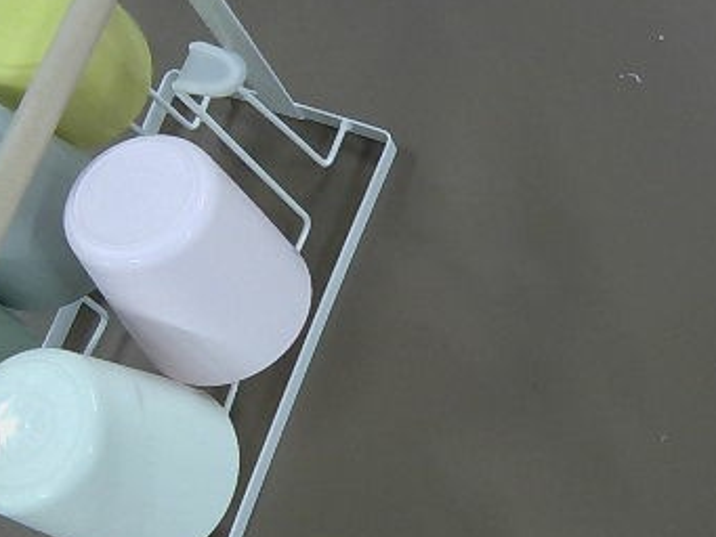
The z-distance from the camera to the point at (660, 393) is 44.5 cm.
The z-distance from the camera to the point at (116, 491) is 34.1 cm.
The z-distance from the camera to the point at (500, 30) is 52.4 cm.
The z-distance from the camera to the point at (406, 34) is 53.6 cm.
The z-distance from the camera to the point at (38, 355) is 34.3 cm.
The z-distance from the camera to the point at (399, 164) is 51.3 cm.
